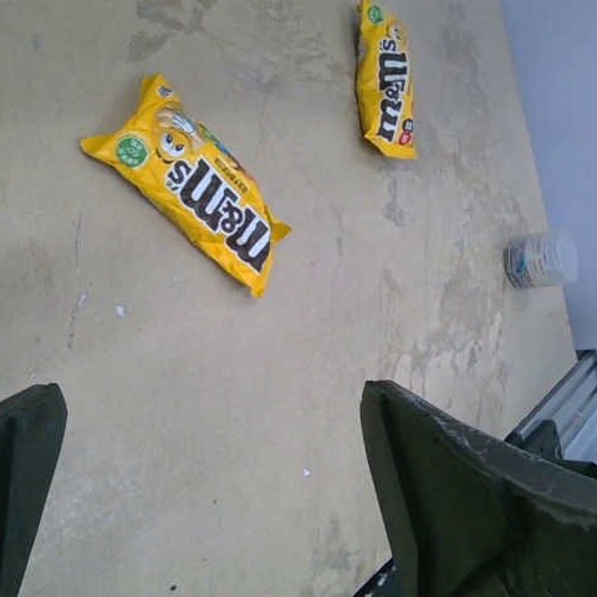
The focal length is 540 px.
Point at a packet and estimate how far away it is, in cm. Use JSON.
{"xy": [166, 152], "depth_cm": 27.3}
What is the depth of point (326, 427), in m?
0.363
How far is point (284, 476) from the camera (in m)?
0.333
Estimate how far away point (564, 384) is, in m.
0.647
